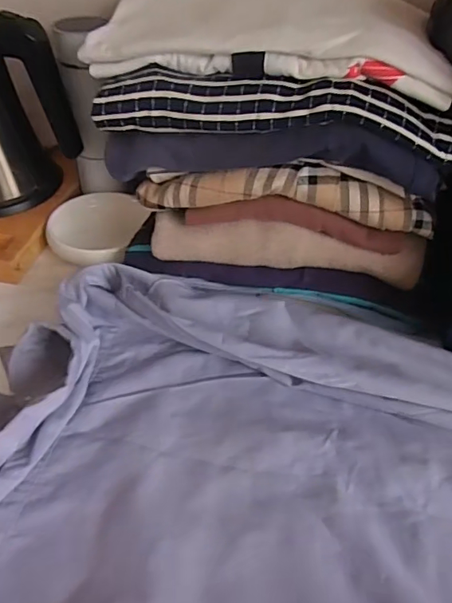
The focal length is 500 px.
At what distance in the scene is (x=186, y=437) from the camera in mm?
392

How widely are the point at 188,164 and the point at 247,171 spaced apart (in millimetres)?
49

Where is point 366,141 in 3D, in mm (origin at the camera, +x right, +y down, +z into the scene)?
(103, -117, 370)

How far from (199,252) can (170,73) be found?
15.1 centimetres

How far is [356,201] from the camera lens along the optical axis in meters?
0.410

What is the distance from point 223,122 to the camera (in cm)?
38.2

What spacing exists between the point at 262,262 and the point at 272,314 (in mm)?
50

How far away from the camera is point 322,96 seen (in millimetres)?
365

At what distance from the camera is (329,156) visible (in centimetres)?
38.4

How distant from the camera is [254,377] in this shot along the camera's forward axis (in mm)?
434

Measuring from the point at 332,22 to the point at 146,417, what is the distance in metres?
0.338

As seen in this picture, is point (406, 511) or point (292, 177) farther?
point (292, 177)

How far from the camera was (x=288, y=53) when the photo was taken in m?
0.373

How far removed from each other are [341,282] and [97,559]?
1.004 feet

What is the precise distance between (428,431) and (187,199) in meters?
0.274

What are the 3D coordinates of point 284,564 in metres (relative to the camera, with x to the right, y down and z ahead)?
(0.039, 0.172, 0.327)

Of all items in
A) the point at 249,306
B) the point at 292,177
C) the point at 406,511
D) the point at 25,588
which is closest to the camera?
the point at 25,588

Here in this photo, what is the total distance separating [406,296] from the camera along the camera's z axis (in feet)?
1.548

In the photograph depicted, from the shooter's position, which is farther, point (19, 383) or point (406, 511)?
point (19, 383)

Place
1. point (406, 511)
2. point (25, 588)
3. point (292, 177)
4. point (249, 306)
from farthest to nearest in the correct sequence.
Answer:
point (249, 306)
point (292, 177)
point (406, 511)
point (25, 588)

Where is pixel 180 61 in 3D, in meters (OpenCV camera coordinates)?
(-0.036, -0.188, 0.394)

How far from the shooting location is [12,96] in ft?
1.789

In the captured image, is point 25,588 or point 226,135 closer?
point 25,588
